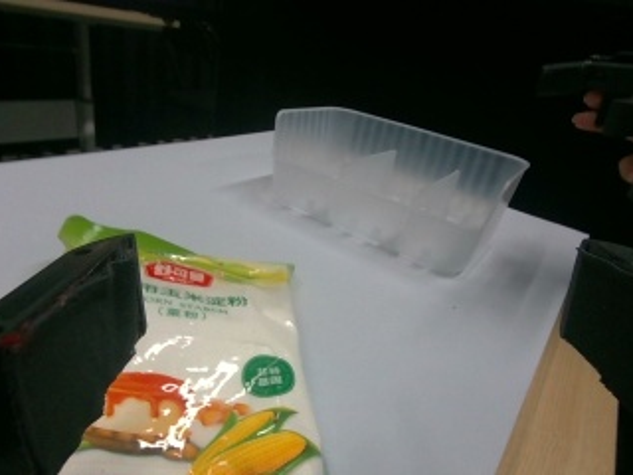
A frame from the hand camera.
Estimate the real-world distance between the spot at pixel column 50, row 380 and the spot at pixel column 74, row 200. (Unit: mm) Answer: 376
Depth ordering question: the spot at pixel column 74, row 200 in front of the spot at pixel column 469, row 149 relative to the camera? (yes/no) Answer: Yes
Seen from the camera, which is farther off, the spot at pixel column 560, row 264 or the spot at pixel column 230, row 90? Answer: spot at pixel column 230, row 90
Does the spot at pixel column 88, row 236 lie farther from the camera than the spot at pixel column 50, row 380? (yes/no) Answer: Yes
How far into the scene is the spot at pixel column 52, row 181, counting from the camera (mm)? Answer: 415
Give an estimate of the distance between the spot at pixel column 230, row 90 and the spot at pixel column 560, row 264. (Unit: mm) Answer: 1347
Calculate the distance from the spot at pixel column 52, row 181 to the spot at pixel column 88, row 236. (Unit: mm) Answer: 194
